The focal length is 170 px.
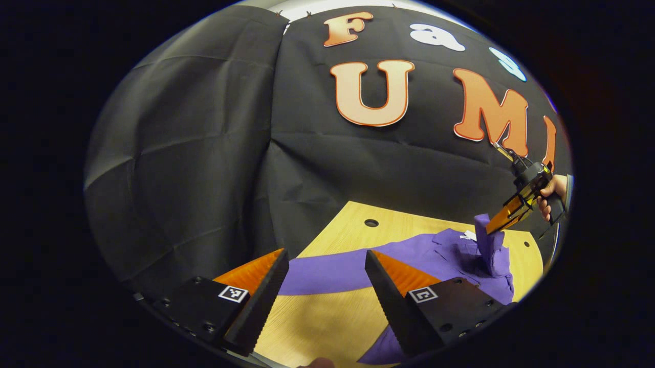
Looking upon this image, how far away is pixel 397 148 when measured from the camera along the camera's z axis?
1.931 ft

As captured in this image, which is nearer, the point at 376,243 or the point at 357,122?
the point at 376,243

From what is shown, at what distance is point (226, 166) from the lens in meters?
0.57

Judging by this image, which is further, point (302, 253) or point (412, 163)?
point (412, 163)

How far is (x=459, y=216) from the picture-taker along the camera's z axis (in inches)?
22.52

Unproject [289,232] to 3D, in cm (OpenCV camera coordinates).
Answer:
(-21.8, 30.5, 90.4)

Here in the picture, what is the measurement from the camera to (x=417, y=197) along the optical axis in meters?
0.64

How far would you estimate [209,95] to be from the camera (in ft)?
1.32

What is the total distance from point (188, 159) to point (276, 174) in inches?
18.93

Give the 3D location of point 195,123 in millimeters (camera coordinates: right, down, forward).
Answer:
(-471, -256, 401)

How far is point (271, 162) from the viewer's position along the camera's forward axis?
32.66 inches

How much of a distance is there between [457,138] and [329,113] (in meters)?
0.55

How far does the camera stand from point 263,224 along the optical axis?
850 mm

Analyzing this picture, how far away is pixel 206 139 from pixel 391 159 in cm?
73.1

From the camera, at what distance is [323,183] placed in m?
0.84

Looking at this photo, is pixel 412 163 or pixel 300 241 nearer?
pixel 412 163

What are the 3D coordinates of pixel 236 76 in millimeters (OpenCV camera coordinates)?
(-391, -542, 466)

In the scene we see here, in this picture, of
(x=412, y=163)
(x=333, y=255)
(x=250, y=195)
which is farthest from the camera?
(x=250, y=195)

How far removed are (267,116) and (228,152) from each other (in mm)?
319

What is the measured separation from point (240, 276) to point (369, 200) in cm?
74.5

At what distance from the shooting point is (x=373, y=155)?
2.129ft

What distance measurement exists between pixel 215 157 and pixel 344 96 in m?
0.59

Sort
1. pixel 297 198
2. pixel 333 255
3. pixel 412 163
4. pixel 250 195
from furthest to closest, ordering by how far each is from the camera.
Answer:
pixel 297 198 → pixel 250 195 → pixel 412 163 → pixel 333 255
